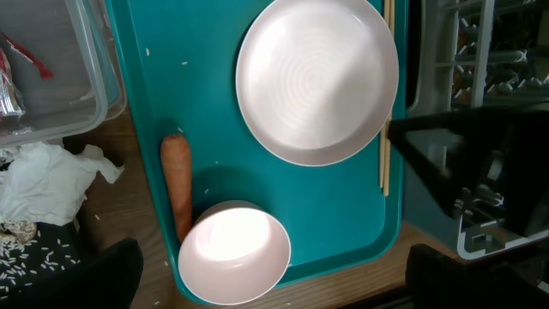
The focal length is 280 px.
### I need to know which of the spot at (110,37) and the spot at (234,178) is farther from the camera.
the spot at (234,178)

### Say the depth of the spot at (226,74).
28.8 cm

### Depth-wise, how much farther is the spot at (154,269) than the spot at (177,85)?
5.3 cm

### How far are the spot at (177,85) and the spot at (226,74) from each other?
5.0 cm

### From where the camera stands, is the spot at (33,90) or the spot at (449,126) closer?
the spot at (449,126)

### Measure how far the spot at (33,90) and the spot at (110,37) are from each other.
8.7 cm

